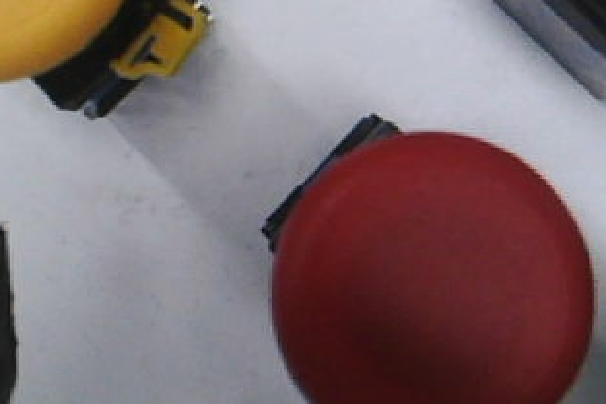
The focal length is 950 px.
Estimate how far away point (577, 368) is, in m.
0.113
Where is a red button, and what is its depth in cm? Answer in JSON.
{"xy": [434, 274], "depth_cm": 11.0}
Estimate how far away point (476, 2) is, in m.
0.190
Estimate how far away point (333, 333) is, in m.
0.110
